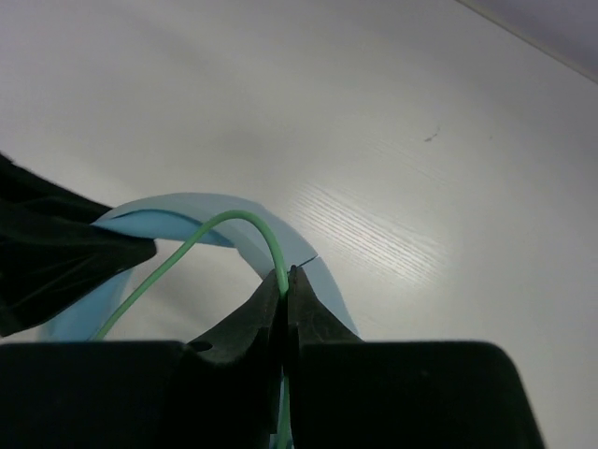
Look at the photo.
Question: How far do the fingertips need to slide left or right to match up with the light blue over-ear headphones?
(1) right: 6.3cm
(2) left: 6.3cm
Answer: 2

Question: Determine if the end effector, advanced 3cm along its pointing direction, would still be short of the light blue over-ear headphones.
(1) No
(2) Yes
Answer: 2

